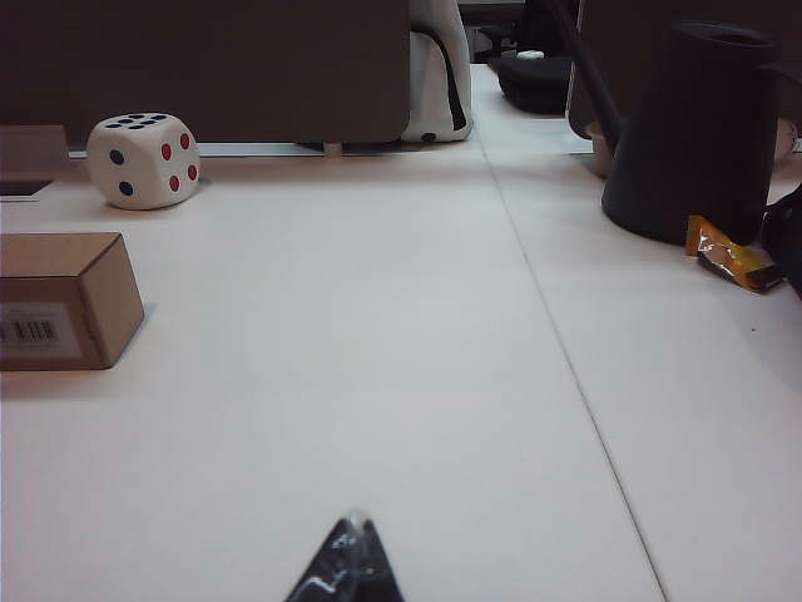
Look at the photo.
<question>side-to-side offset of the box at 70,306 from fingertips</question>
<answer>196 mm left, approximately.</answer>
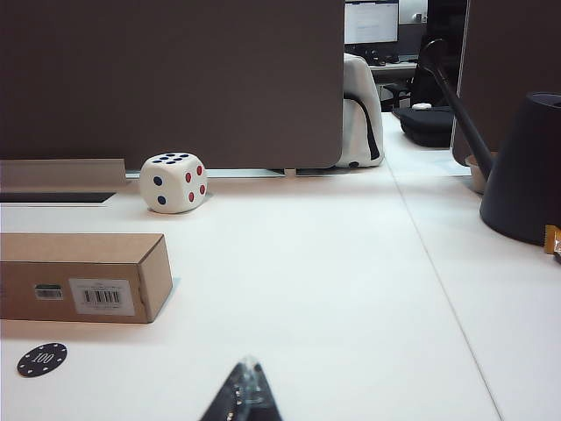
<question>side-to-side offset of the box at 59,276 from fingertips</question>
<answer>210 mm left, approximately.</answer>
